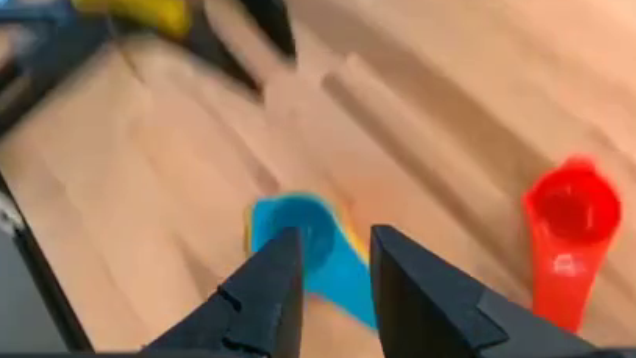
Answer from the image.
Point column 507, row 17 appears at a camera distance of 46 cm.
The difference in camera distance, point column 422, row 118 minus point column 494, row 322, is 38 cm.
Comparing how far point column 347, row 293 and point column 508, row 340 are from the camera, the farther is point column 347, row 293.
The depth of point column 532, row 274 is 39 cm.
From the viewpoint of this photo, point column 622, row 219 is 39 cm away.
